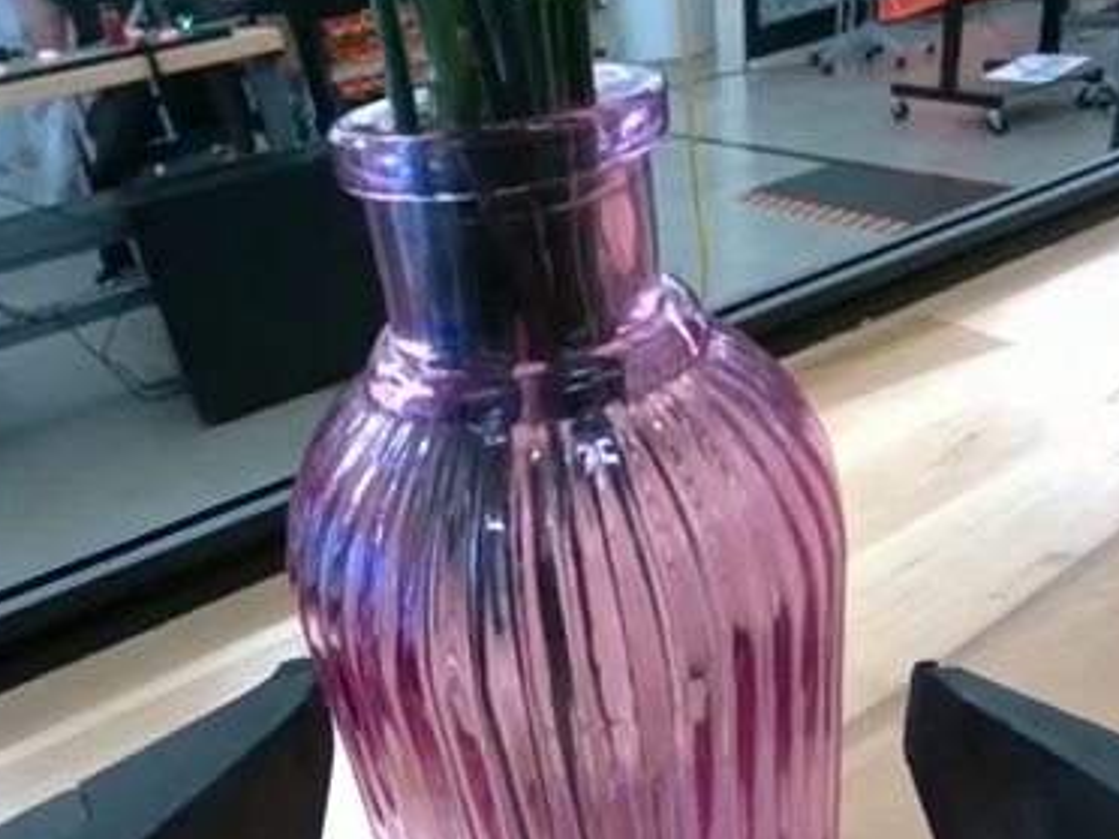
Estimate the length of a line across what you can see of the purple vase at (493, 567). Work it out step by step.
Actual size ≈ 6.0 cm
Edge pixels: (290, 569), (843, 565)
Size in the image = √((843 − 290)² + (569 − 565)²) = 553 px
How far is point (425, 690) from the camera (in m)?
0.10
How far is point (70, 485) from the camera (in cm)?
230.5
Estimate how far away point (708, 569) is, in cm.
9.3
